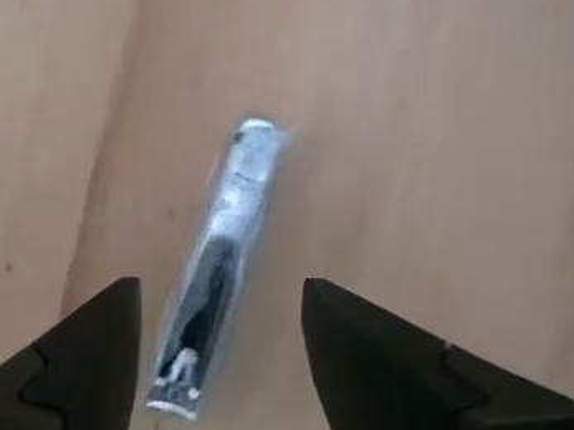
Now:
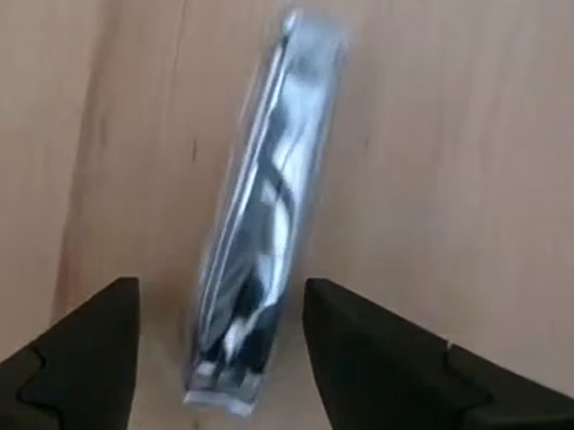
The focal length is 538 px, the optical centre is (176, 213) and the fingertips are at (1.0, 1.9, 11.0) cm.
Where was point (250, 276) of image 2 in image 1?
[201, 311]
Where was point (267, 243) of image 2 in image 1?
[216, 287]
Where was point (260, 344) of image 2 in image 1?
[201, 366]
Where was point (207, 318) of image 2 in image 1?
[166, 343]
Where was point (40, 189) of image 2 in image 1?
[55, 234]
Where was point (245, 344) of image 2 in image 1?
[191, 365]
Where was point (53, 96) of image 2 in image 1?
[69, 166]
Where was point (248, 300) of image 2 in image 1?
[198, 330]
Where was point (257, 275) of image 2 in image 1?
[207, 310]
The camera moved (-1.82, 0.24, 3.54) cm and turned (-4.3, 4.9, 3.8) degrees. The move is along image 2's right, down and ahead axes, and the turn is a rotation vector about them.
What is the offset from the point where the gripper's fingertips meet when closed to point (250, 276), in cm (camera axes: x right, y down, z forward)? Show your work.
Same point in image 1: (201, 311)
Lens distortion: small
With the camera's turn undone = (201, 311) rotated by (4.3, -4.9, -3.8) degrees = (160, 269)
Disparity in x = 160 - 250 = -90 px
Pixels from centre = 160 - 176 = -16 px
Depth = (focal length * move right - pixels from centre * move ahead) / disparity = (538 * (-1.82) - (-16) * 3.54) / (-90) = (-979.16 - (-56.64)) / (-90) = -922.52 / (-90) = 10.3 cm
Right of the camera = (x - centre x) * depth / focal length = (250 - 176) * 10.3 / 538 = 1.4 cm
Down from the camera = (y - centre y) * depth / focal length = (276 - 213) * 10.3 / 538 = 1.2 cm
From the fingertips = (right, down, depth) - fingertips = (1.4, 1.2, 10.3) - (1.0, 1.9, 11.0) = (0.4, -0.7, -0.7) cm
Between the fingers? yes
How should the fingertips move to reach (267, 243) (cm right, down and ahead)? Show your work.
Same point in image 1: (216, 287)
Lens distortion: small
With the camera's turn undone = (216, 287) rotated by (4.3, -4.9, -3.8) degrees = (173, 245)
Disparity in x = 173 - 267 = -94 px
Pixels from centre = 173 - 176 = -3 px
Depth = (focal length * move right - pixels from centre * move ahead) / disparity = (538 * (-1.82) - (-3) * 3.54) / (-94) = (-979.16 - (-10.62)) / (-94) = -968.54 / (-94) = 10.3 cm
Right of the camera = (x - centre x) * depth / focal length = (267 - 176) * 10.3 / 538 = 1.7 cm
Down from the camera = (y - centre y) * depth / focal length = (243 - 213) * 10.3 / 538 = 0.6 cm
From the fingertips = (right, down, depth) - fingertips = (1.7, 0.6, 10.3) - (1.0, 1.9, 11.0) = (0.7, -1.3, -0.7) cm
Between the fingers? maybe
